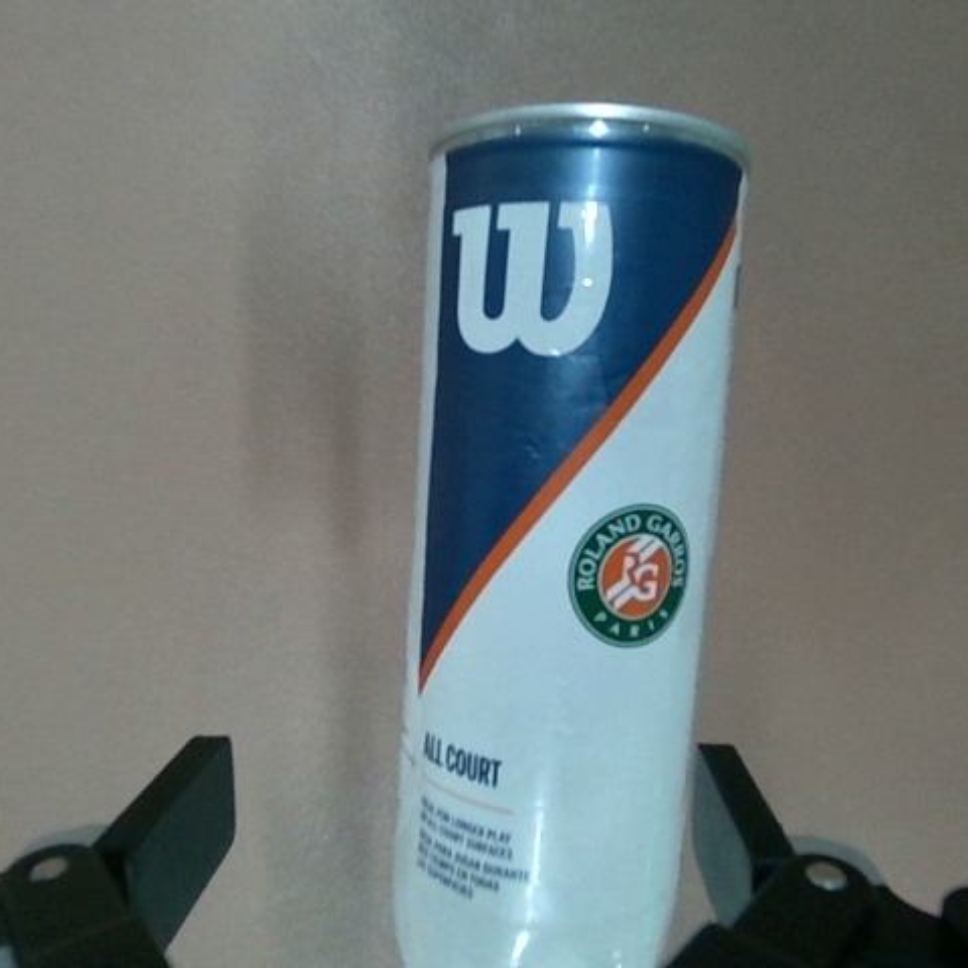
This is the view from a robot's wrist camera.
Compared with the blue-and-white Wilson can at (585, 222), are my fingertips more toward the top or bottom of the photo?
bottom
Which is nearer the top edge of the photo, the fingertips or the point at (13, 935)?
the fingertips
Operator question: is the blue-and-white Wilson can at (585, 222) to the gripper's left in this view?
no
